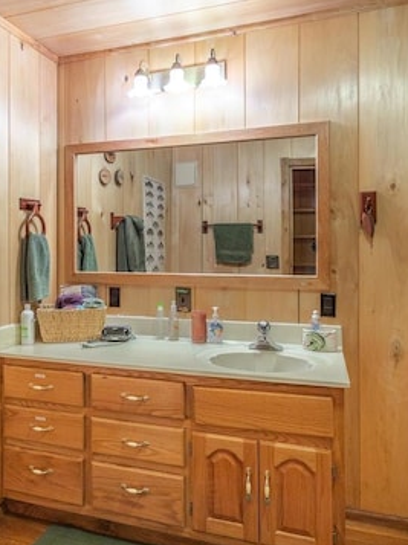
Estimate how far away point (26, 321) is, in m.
2.24
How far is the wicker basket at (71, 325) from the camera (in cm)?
227.1
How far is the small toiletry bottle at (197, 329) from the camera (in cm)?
224.8
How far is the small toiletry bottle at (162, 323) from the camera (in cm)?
240.2
